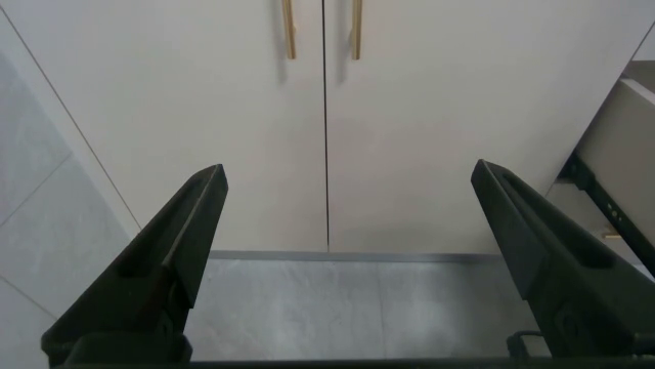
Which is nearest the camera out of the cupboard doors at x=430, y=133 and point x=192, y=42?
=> It looks like point x=192, y=42 is nearer.
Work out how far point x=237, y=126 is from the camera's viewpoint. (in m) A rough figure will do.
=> Looks like 0.51 m.
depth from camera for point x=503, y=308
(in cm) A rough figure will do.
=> Somewhere near 74 cm.
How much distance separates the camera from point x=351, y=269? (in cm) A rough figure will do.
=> Maybe 82 cm.
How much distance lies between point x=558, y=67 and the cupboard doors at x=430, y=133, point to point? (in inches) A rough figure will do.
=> ~7 in
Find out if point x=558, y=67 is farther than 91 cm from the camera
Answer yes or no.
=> no
